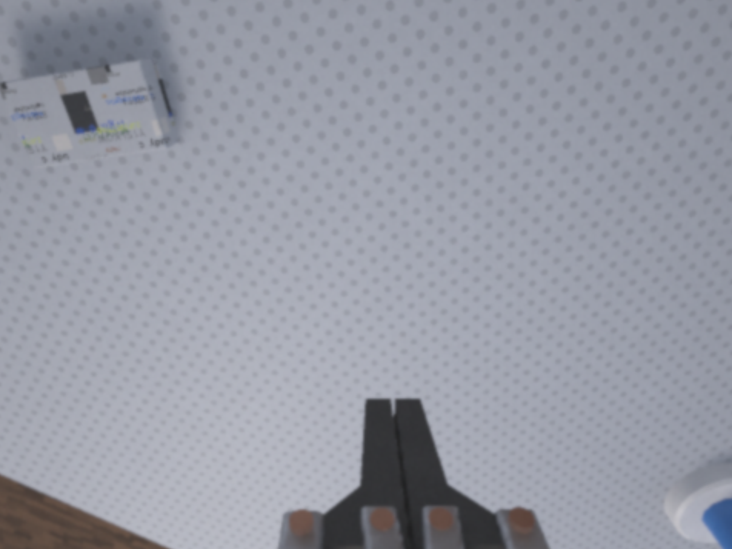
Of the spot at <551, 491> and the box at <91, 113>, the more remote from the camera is the spot at <551, 491>.
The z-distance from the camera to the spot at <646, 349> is 38.6cm.
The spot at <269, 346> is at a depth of 37.4cm.
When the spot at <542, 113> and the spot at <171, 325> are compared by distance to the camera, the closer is the spot at <542, 113>.
